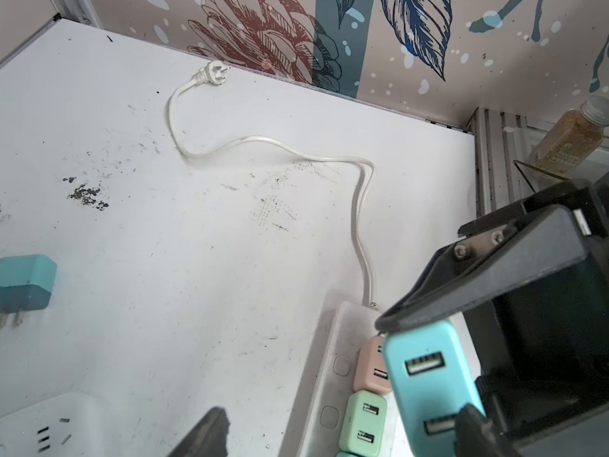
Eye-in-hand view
**Does the gap between the lens and the white power strip at <320, 383> exceed 40 cm? Reply YES or NO.**
NO.

**how far is it the spot at pixel <381, 38> to the white power strip at <320, 383>
Report lengths in centimeters. Round it.**
47 cm.

**What's the range from the camera to the spot at pixel <480, 65> in centimeters? Round it.**
48 cm.

**Quick one: depth of the spot at pixel <453, 75> in centimeters? Round it.**
50 cm.

